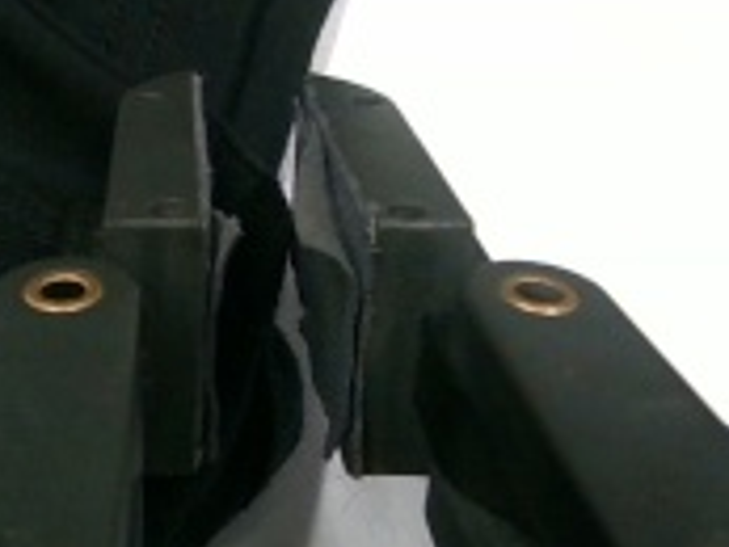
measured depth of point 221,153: 10.2 cm
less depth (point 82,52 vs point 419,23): point 82,52
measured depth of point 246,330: 9.4 cm
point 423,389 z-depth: 8.3 cm
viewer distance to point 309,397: 10.0 cm
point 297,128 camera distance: 10.8 cm
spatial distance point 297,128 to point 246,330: 2.7 cm
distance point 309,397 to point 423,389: 2.0 cm
